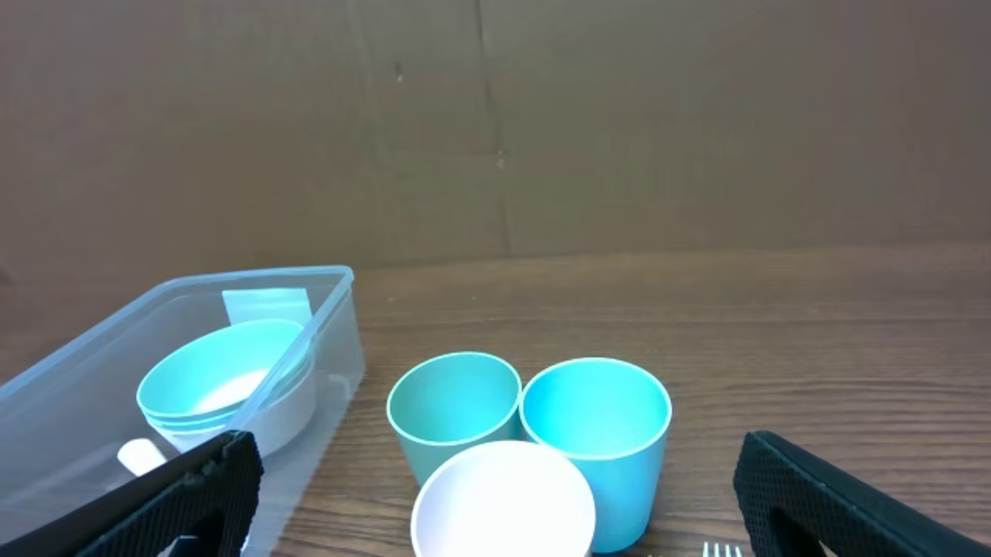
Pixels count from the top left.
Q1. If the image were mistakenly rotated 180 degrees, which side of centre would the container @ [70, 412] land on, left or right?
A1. right

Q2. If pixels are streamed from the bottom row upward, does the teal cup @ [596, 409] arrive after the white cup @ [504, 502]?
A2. yes

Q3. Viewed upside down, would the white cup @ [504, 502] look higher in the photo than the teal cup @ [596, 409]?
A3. yes

